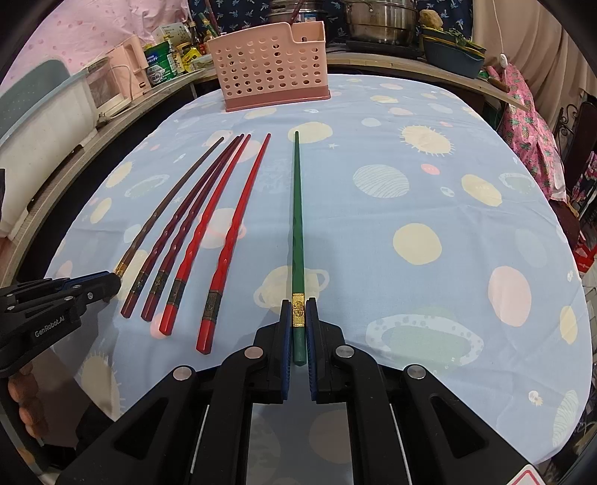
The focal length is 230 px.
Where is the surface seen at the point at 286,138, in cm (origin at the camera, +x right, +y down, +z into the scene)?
(-1.5, -12.9, 24.3)

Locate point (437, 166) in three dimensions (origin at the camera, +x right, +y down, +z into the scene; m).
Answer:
(0.135, -0.083, 0.188)

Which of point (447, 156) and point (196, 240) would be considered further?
point (447, 156)

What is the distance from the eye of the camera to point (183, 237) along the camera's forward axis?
6.77 inches

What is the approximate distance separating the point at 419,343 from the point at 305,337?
0.206 feet

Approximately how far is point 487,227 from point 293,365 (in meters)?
0.176

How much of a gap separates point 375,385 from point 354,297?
7.3 centimetres

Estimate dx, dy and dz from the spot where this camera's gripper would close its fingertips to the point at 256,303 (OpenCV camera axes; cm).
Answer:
(-2.7, -0.5, 0.5)

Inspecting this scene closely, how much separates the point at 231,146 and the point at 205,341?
22.3 cm

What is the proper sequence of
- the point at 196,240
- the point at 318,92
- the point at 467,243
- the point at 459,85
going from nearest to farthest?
the point at 467,243 < the point at 196,240 < the point at 318,92 < the point at 459,85

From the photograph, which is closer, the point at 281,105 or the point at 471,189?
the point at 471,189

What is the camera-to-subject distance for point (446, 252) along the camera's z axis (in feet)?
0.444

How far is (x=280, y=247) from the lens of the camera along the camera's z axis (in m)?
0.156

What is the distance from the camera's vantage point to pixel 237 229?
6.64 inches

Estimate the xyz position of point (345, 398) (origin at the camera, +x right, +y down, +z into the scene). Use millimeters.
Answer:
(15, 48, 63)

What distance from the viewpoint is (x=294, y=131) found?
25.1 centimetres

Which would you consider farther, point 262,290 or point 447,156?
point 447,156

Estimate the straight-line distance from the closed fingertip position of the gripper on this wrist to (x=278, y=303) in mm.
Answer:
16

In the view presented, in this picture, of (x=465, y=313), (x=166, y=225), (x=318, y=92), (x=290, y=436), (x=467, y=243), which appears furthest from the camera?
(x=318, y=92)

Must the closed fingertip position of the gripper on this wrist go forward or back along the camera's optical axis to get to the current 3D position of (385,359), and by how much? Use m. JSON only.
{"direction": "back", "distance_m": 0.024}

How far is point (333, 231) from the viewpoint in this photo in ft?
0.519

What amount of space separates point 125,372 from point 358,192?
0.738 feet

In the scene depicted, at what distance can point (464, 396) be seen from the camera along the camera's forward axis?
83 mm

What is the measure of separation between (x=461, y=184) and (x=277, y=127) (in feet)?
0.731

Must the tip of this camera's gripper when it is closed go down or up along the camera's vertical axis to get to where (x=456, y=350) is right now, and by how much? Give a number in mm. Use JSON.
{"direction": "down", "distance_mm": 20}

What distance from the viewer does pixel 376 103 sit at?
11.47 inches

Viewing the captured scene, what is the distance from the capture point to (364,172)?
7.56 inches
